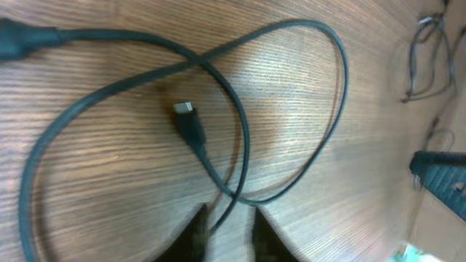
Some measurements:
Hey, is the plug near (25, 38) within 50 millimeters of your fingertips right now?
No

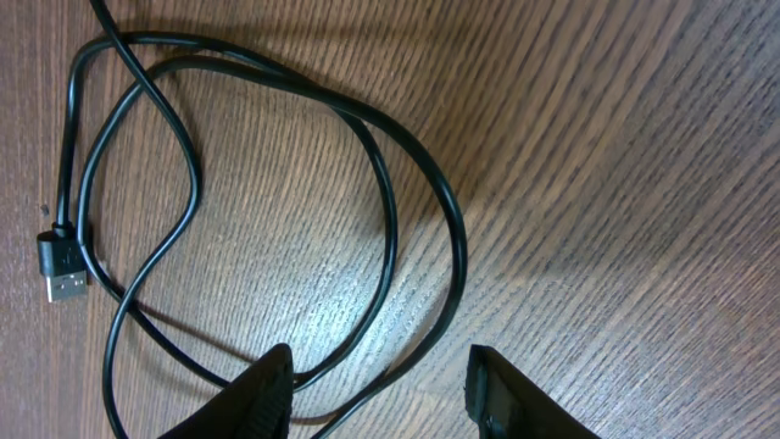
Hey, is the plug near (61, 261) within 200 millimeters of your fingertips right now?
Yes

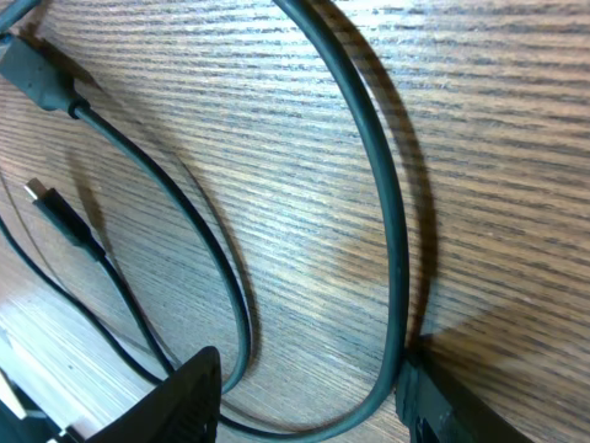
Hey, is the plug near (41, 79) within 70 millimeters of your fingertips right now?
No

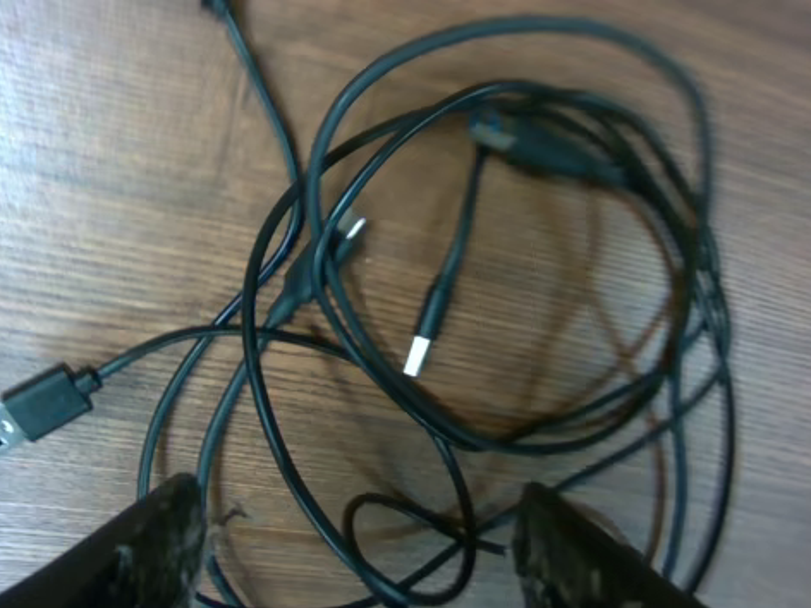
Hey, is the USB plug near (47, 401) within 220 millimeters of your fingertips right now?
Yes

